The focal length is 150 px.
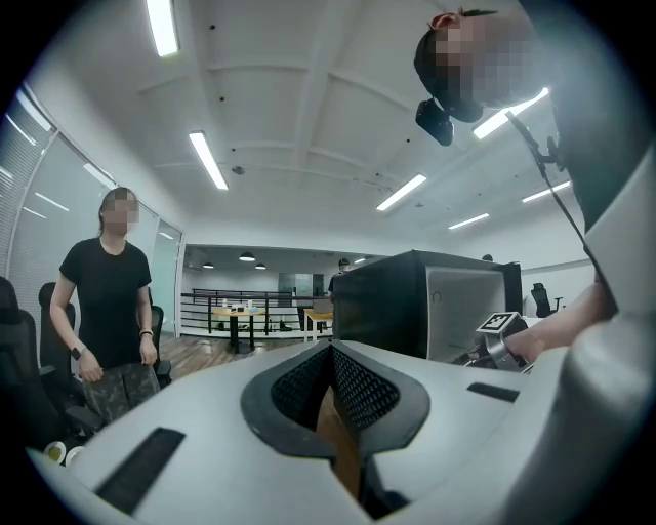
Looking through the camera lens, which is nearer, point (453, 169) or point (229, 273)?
point (453, 169)

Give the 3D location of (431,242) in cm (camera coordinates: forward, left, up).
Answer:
(468.4, -352.4, 76.6)

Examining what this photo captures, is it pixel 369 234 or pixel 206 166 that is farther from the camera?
pixel 369 234

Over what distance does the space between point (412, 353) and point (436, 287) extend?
395 millimetres

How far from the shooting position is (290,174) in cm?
305.8

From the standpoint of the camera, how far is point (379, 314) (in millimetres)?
252

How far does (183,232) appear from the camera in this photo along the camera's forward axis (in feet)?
9.142

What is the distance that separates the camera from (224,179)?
2.087 meters

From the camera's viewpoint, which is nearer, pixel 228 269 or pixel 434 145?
pixel 434 145

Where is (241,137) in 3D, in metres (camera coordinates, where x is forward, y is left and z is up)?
(2.106, 1.542, 2.283)

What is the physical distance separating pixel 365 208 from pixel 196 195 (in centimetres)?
442.2

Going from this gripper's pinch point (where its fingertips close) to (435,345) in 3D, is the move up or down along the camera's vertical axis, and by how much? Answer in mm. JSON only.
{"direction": "down", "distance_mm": 218}

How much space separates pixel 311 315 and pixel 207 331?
2.569 metres

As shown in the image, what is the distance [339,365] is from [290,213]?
386.2 centimetres

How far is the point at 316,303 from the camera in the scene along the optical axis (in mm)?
2834

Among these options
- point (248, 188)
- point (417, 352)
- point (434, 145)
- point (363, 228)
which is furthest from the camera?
point (363, 228)

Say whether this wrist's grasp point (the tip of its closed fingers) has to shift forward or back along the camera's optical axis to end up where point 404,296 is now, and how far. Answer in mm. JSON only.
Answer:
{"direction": "forward", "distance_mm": 90}

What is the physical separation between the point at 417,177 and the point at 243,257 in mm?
4682

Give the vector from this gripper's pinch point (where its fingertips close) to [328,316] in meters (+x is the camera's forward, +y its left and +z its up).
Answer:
(2.427, -0.010, -0.814)

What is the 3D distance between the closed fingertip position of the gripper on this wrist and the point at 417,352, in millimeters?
139

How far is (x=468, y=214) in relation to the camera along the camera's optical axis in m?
3.713

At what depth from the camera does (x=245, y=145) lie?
227.4 cm

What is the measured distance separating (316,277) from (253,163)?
3475 millimetres

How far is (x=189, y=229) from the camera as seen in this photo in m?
2.924

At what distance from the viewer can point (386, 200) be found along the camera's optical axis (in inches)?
107.54

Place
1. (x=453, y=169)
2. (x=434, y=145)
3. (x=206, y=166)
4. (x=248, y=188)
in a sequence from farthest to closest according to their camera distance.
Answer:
1. (x=248, y=188)
2. (x=453, y=169)
3. (x=434, y=145)
4. (x=206, y=166)

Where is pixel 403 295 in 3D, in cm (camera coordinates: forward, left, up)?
(20.2, -10.6, -4.3)
